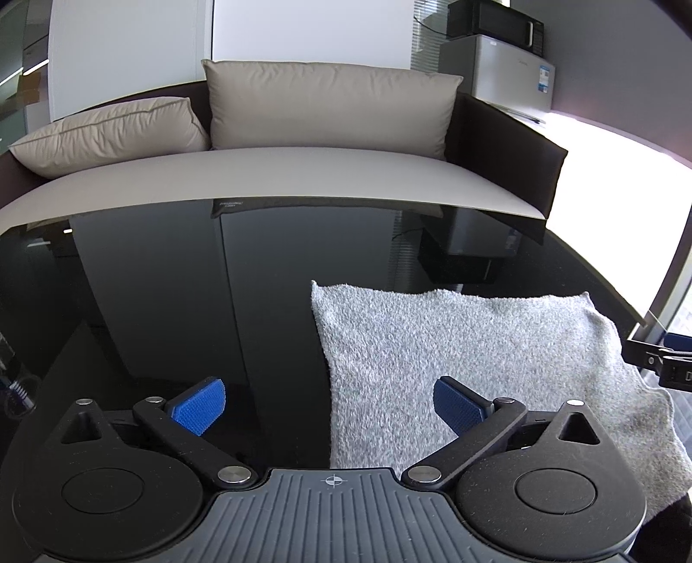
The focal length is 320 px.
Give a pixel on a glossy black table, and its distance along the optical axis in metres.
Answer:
(173, 295), 0.281 metres

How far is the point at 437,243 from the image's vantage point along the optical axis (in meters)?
0.387

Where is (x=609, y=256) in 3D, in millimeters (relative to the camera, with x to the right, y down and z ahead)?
(1189, -202, 1010)

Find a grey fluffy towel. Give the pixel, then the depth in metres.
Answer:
(467,355), 0.225 metres

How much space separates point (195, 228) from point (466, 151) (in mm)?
1143

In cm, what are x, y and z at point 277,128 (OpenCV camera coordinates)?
(-20.2, -62.3, 103.1)

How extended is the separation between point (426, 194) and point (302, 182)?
0.904 feet

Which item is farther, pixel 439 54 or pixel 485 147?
pixel 439 54

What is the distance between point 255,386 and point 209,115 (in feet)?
4.123

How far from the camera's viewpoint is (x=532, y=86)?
106.0 centimetres

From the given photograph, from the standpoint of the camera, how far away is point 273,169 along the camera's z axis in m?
0.760

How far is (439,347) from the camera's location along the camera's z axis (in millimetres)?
233

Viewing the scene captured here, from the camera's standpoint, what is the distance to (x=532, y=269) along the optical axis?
1.159 ft

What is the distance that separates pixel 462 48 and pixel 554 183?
3.252 feet

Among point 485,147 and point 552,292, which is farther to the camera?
point 485,147

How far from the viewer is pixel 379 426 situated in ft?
0.583

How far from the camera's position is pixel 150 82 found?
1.088m

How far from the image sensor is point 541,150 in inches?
27.67

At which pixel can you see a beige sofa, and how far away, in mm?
[281,178], 695 mm

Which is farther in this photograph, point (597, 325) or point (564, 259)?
point (564, 259)
